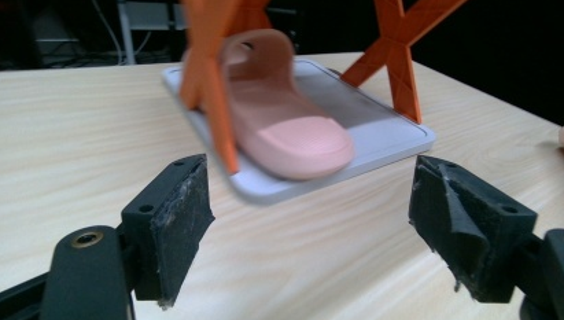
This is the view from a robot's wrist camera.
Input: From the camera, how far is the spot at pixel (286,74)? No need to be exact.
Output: around 0.31 metres
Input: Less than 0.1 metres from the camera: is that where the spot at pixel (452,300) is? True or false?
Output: false
